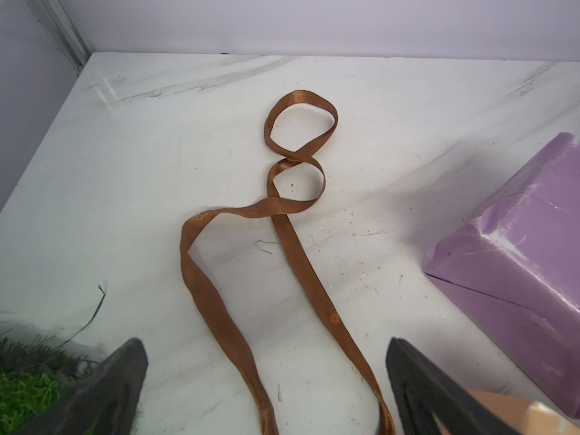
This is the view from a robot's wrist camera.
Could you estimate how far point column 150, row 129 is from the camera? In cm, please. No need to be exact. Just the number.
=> 28
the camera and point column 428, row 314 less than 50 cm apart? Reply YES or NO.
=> YES
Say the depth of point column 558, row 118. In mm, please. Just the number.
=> 334
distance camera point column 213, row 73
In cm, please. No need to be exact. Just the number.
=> 33
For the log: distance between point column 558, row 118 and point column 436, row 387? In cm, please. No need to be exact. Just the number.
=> 42
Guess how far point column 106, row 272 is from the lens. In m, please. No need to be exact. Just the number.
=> 0.21
